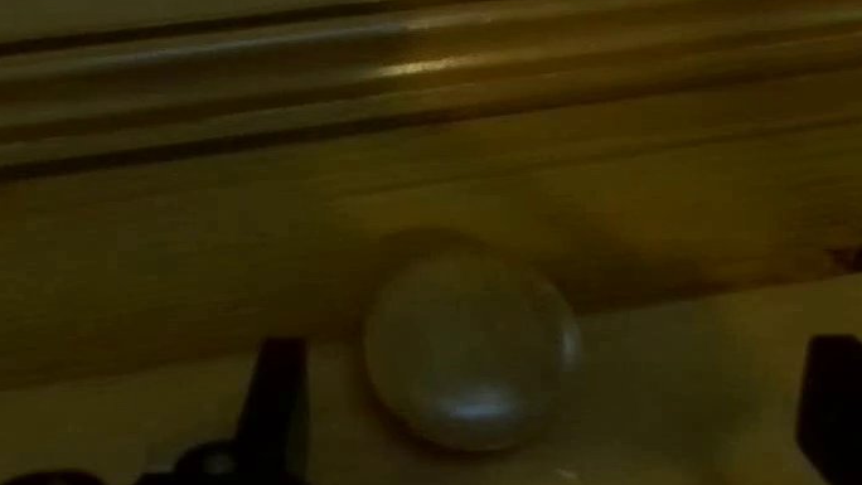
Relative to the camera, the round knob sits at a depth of 7 inches.
